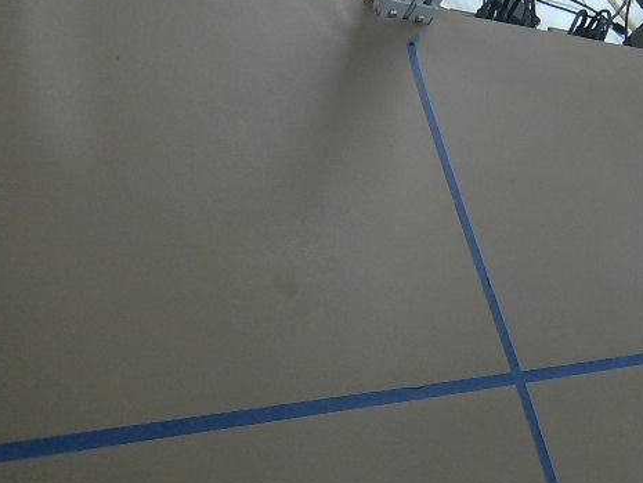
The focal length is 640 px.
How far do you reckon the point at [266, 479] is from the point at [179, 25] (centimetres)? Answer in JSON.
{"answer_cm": 36.4}
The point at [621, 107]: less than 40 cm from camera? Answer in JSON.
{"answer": false}
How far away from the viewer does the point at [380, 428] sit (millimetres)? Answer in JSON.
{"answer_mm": 441}
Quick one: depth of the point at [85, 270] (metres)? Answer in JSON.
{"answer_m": 0.418}
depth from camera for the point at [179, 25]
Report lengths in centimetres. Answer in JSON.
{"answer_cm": 54.1}
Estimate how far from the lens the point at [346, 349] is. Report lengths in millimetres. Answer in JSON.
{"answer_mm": 460}
